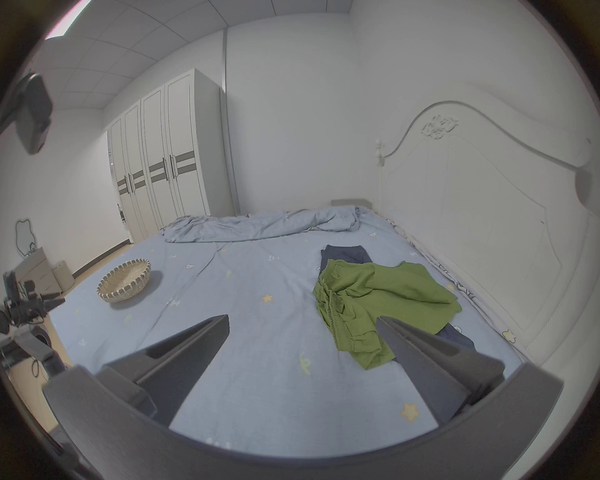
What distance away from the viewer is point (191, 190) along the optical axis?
1358 mm

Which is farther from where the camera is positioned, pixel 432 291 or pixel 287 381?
pixel 432 291

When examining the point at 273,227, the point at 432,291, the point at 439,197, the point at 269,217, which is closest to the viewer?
the point at 432,291

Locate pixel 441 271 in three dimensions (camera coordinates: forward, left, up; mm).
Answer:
(481, -532, -117)

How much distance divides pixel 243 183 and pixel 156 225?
120.0 cm

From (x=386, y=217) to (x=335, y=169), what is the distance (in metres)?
0.899

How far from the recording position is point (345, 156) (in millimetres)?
1621

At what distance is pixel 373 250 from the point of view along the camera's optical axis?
0.686 m

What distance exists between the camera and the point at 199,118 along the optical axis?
113.2cm

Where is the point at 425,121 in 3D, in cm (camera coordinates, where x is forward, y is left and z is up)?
(50.2, -55.9, 52.4)

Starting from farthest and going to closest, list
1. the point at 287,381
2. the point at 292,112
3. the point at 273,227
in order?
the point at 292,112, the point at 273,227, the point at 287,381

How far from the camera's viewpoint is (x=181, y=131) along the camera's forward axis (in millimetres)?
1119

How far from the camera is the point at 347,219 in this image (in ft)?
3.123

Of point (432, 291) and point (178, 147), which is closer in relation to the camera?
point (432, 291)

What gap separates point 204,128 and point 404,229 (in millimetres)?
1877

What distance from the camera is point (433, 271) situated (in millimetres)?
496

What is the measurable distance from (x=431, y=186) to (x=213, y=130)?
192.0 cm

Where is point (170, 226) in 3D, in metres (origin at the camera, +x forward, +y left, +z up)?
(1.118, 1.061, 0.114)

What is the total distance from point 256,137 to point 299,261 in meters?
1.612

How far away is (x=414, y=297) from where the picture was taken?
0.359 m

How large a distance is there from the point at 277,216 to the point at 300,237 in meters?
0.269

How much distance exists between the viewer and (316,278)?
0.546 meters

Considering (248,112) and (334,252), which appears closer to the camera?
(334,252)
